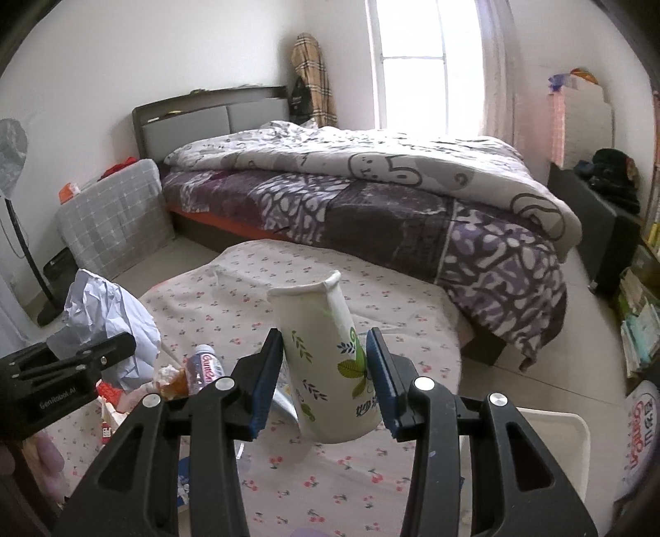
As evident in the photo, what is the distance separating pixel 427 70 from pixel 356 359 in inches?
105.62

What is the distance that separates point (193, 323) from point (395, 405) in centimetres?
40.9

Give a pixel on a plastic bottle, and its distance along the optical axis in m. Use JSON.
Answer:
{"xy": [202, 367], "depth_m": 0.260}

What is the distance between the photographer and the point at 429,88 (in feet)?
5.854

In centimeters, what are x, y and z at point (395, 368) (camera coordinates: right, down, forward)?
(2.5, 3.4, 8.4)

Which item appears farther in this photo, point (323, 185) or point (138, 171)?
point (138, 171)

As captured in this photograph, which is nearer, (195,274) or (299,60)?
(195,274)

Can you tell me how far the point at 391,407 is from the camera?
2.73 inches

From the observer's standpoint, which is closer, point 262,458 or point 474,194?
point 262,458

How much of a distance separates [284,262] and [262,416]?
17.69 inches

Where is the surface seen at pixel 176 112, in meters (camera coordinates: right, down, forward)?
(-1.052, -1.139, 1.306)

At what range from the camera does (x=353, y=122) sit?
2383mm

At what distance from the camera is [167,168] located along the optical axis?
1.383 m

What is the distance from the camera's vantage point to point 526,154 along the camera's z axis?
146.3 centimetres

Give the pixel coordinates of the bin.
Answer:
(553, 438)

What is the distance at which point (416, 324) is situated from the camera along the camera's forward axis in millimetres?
353

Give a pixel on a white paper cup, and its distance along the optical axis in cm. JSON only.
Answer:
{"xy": [313, 313], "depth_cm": 9.8}

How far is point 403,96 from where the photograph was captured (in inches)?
78.05

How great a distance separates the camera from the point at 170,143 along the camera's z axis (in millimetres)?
1335

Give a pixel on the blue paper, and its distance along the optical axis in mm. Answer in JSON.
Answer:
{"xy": [111, 313], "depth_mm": 137}

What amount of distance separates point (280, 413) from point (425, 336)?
219 millimetres
